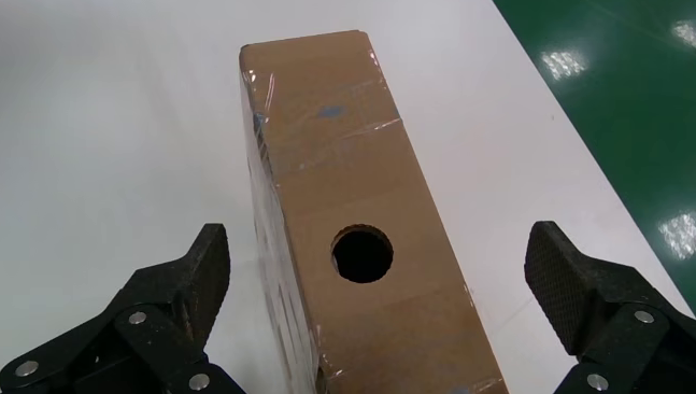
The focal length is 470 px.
Q1. the depth at the surface at 126,38?
A1. 46.7 cm

Q2. How far is the surface at 369,70 to the surface at 582,141?
A2. 36.0 cm

Q3. Give the depth of the surface at 606,294 relative to the camera.
A3. 10.8 cm

Q4. What's nearer the camera in this picture, the surface at 369,70 or the surface at 323,225?
A4. the surface at 323,225

Q5. how far away is the surface at 126,38 from the surface at 323,225
A5. 41.7 cm

